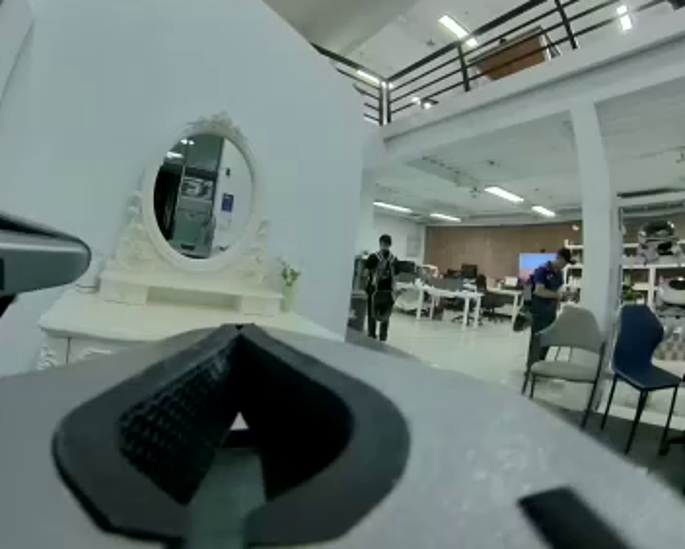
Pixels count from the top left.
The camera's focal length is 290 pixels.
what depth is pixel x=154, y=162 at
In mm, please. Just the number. 939
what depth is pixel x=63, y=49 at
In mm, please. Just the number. 577
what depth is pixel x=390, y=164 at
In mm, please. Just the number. 4272
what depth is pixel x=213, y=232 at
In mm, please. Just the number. 1189
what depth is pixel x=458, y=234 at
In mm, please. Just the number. 6904
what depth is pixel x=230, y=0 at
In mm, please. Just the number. 998
